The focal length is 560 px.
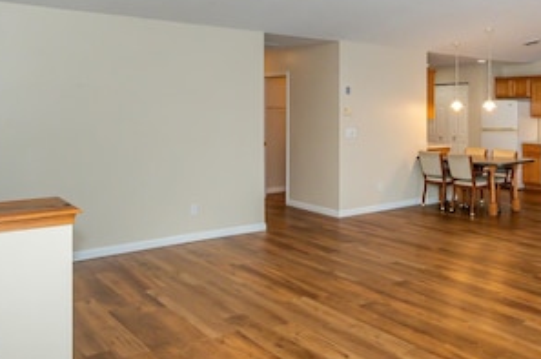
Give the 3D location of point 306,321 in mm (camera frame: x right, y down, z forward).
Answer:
(282, 972, 4123)

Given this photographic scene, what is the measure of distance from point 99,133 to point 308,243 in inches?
95.2

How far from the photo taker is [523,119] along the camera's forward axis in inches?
386

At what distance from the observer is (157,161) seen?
6288 mm

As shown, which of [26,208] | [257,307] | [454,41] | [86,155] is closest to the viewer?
[26,208]

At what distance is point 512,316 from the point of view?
3.94 meters

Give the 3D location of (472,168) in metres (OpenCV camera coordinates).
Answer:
(2.78, -0.14, 7.44)

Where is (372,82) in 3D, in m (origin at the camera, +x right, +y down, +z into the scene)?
(1.43, -1.35, 7.65)

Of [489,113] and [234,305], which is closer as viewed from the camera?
[234,305]

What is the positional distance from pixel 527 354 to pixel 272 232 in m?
3.92

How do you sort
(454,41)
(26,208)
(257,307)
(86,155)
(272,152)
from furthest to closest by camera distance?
(272,152)
(454,41)
(86,155)
(257,307)
(26,208)

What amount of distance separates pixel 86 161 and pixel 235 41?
79.6 inches

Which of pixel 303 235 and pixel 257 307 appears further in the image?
pixel 303 235

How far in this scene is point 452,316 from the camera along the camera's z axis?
13.2 ft

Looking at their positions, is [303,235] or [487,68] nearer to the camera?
[303,235]

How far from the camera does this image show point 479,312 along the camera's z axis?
160 inches

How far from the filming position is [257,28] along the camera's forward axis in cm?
646

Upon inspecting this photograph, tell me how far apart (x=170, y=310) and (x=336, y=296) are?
1.24m

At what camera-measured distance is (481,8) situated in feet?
20.5

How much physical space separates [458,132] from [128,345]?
27.3 feet

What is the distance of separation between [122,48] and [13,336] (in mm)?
3413

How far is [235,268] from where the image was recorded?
18.0 feet

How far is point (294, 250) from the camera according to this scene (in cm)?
606
